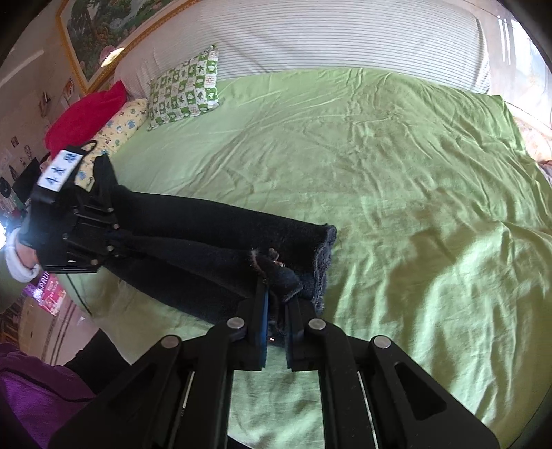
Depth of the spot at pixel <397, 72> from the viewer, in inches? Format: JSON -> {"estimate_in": 14.5}
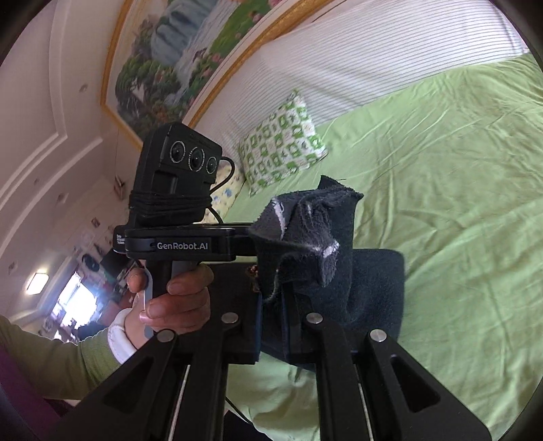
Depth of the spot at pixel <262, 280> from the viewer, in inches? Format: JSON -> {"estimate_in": 4.2}
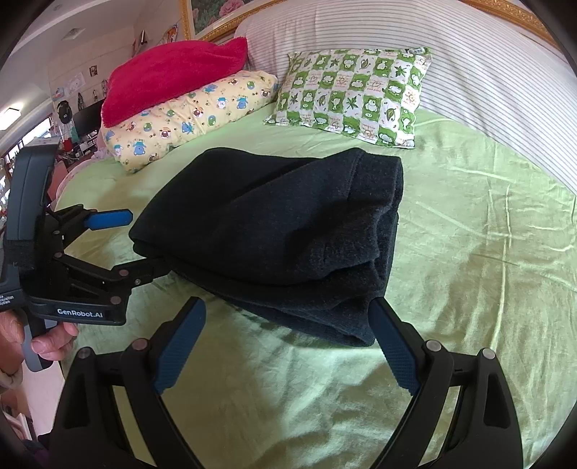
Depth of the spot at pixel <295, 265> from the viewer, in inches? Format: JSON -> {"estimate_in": 5.1}
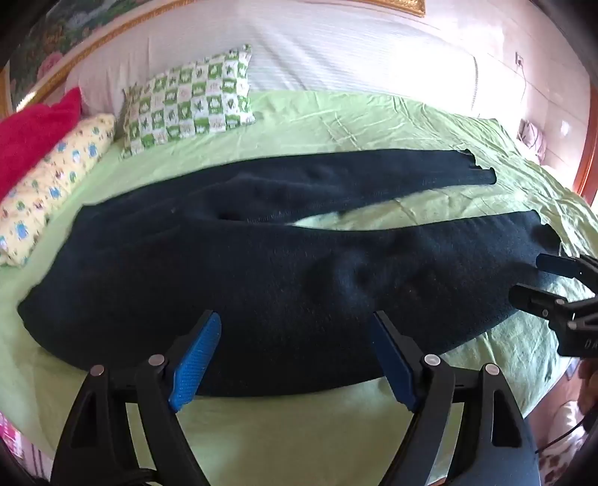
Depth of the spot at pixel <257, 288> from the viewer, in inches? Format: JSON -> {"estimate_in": 6.5}
